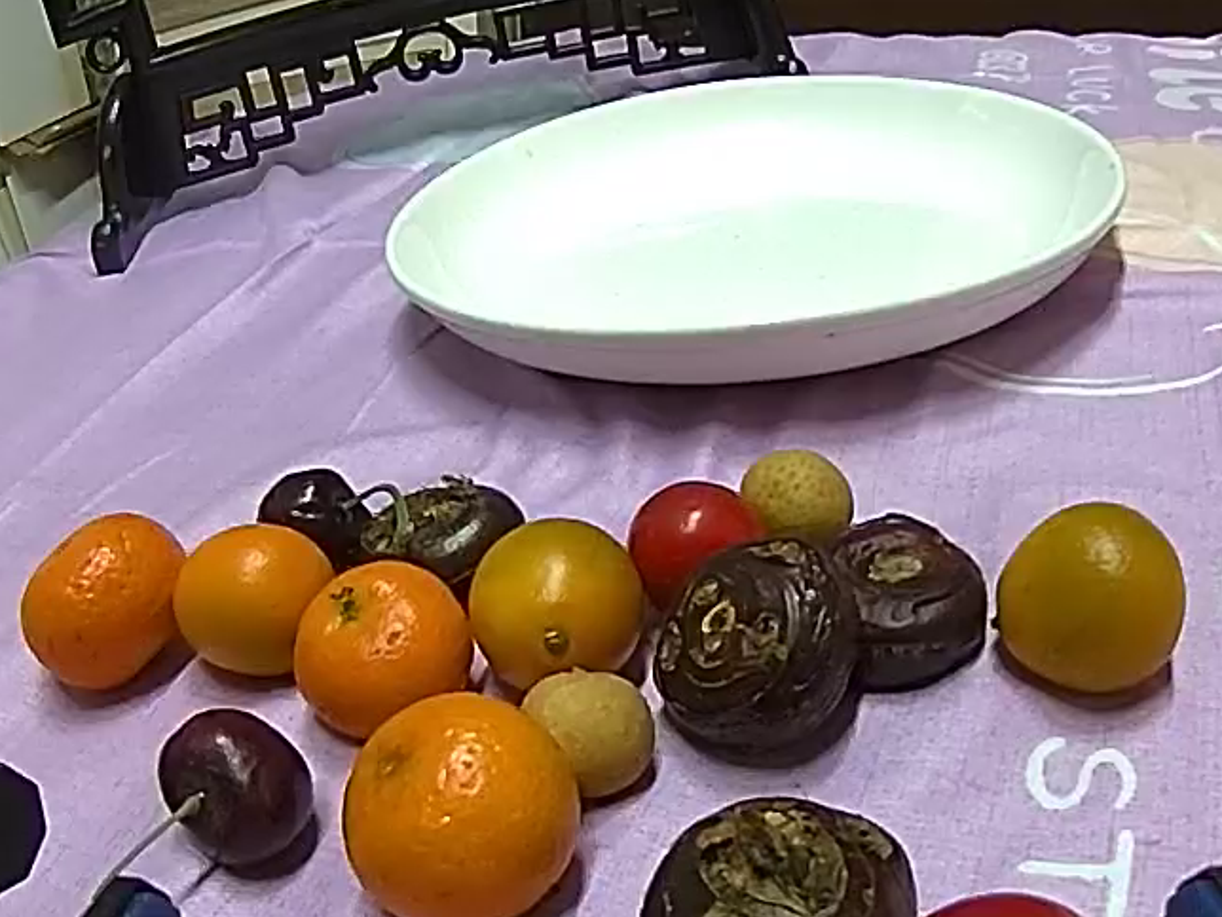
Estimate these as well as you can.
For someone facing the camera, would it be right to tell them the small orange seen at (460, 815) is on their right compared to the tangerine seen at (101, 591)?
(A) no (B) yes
A
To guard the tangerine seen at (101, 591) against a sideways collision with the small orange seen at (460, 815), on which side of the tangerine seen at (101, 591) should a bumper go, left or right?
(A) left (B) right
B
